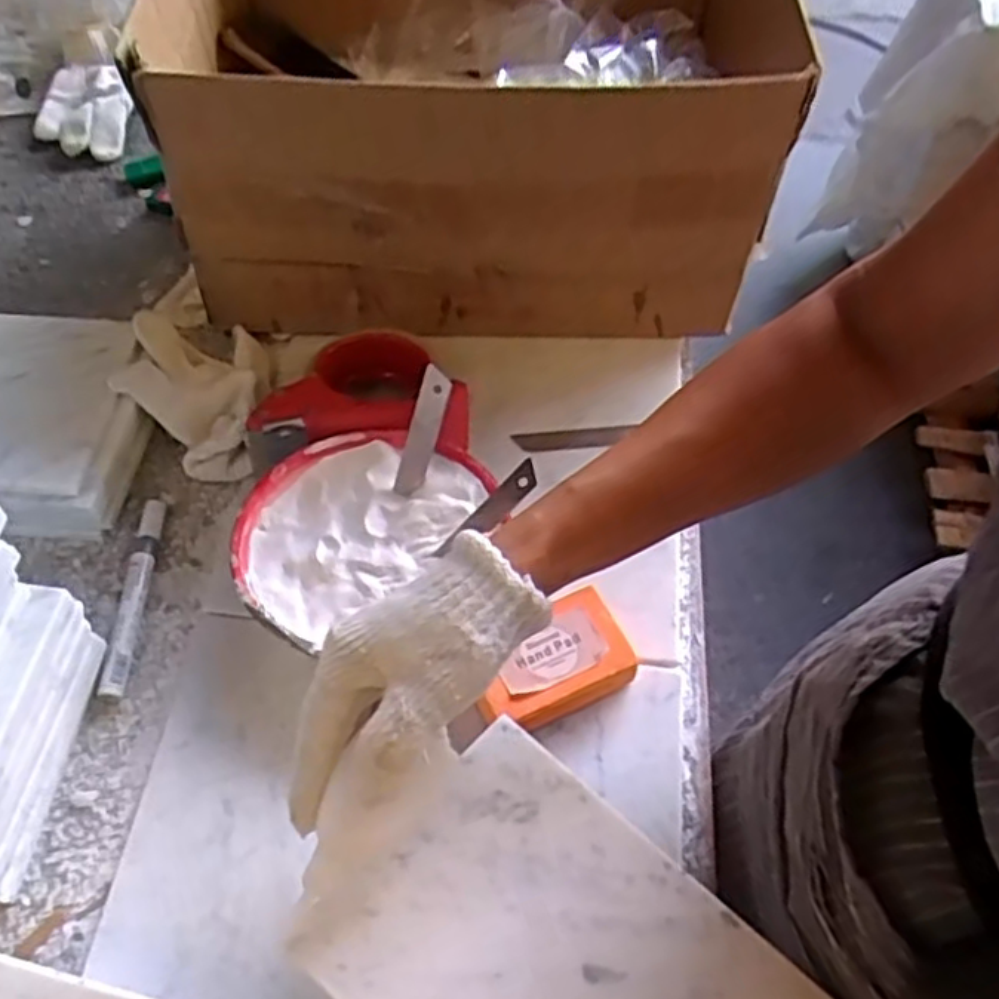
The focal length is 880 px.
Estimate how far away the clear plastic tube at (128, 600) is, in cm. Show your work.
Edge pixels: (157, 499), (109, 701)
Real span ~ 13.4 cm
Span in pixels = sqrt((157 - 109)**2 + (701 - 499)**2) = 208 px
Depth = focal length * real span / span in pixels = 880 * 13.4 / 208 = 56.7 cm
